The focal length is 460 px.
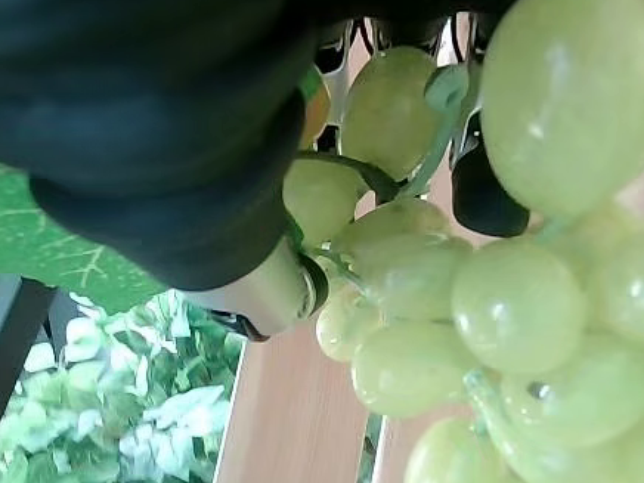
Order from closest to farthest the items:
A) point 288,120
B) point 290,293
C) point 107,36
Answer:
point 107,36 → point 288,120 → point 290,293

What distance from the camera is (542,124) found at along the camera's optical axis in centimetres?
6.7

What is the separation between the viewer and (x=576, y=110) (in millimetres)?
64

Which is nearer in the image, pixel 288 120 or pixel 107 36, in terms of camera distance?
pixel 107 36

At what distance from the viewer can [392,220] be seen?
10.7 centimetres

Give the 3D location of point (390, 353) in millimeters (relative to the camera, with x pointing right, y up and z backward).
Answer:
(14, -23, -95)

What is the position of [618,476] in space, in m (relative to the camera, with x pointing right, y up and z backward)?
(0.053, -0.042, -0.080)

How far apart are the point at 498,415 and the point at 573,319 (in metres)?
0.024

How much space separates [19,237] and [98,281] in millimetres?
21

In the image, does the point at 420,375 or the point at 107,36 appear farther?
the point at 420,375

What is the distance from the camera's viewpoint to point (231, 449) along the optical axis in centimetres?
19.8

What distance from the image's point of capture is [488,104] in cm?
7.3

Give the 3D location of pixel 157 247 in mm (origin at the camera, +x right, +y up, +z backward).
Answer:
(-23, -1, -67)

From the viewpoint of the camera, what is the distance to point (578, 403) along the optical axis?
0.076 metres

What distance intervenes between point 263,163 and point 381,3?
0.029 m

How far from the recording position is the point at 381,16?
7.3cm

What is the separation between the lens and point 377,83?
11.8cm

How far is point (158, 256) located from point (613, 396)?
7.6cm

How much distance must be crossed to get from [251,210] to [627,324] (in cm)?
6.3

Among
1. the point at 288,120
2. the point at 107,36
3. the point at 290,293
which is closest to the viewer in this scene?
the point at 107,36

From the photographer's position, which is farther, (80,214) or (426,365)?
(426,365)

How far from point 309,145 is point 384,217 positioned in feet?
0.106

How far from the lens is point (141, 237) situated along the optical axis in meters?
0.063
